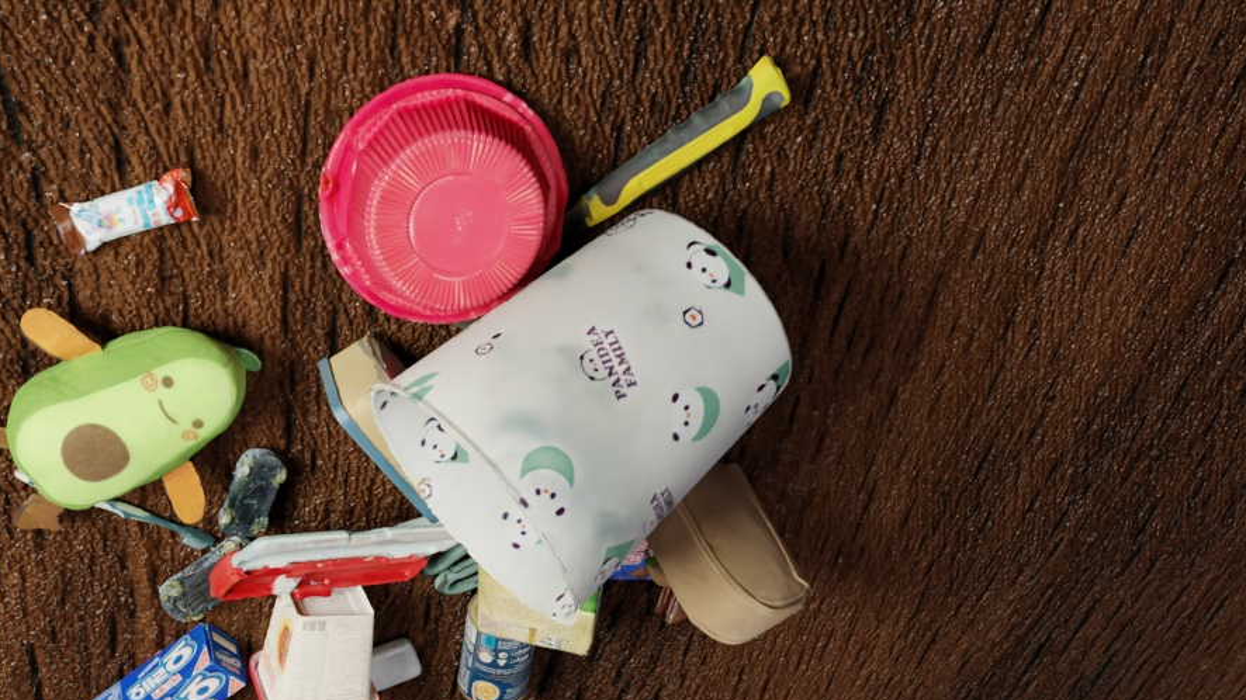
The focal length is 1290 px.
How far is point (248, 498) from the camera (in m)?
1.118
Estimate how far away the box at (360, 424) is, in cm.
109.8
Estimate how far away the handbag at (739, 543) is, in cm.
122.9
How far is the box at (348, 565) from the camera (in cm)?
114.5
